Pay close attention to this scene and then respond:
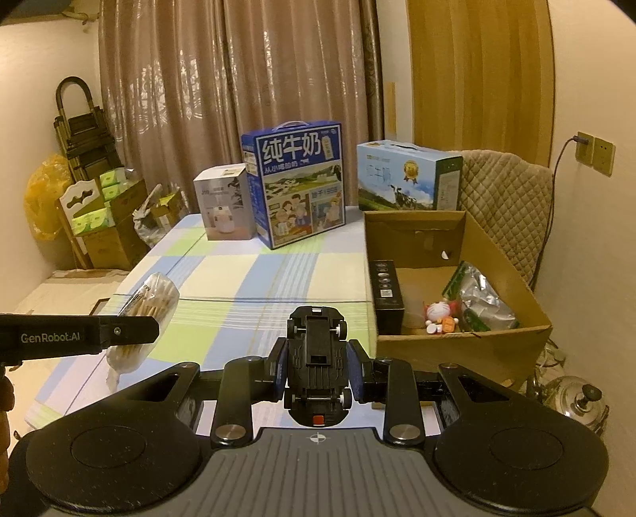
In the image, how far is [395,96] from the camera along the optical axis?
1.001 m

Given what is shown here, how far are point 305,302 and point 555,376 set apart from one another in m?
0.776

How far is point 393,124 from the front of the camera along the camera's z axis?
3.542 ft

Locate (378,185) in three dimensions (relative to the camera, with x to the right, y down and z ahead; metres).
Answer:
(0.169, -0.245, 0.775)

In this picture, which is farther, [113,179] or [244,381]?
[113,179]

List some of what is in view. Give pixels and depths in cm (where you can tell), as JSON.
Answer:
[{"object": "black toy car", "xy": [316, 354], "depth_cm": 12.8}, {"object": "black carton", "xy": [387, 294], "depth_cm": 41.5}, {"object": "quilted chair", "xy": [508, 206], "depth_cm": 78.2}, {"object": "open cardboard box", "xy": [457, 341], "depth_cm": 27.3}, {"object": "steel kettle", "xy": [576, 397]}, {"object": "silver-green pouch", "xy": [483, 298], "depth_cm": 40.6}]

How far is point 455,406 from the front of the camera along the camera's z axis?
0.065 meters

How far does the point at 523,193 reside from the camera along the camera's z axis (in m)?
0.753

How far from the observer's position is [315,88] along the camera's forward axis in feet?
4.634

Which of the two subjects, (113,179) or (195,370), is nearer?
(195,370)

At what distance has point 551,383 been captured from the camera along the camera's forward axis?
48.5cm

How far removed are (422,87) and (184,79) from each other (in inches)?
58.20

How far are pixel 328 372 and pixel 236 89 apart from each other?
174.9cm

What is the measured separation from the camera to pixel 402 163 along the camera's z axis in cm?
67.8

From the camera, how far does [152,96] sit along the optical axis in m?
1.463

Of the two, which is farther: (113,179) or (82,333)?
(113,179)

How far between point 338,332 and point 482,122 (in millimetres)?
893

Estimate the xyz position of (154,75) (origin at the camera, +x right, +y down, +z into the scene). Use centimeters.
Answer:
(-104.0, -127.5, 137.3)
